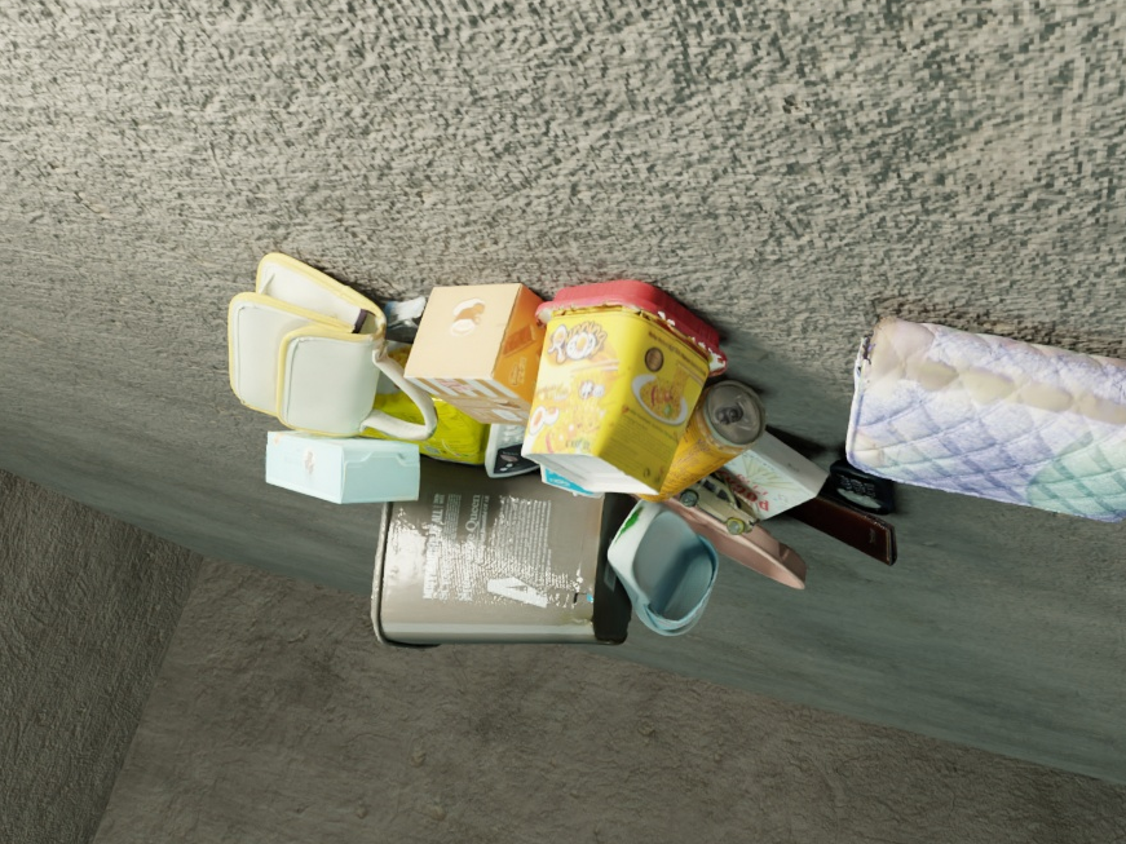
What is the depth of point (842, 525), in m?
1.105
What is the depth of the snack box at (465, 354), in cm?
89.8
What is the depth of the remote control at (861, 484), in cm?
103.2
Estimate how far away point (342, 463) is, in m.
1.042
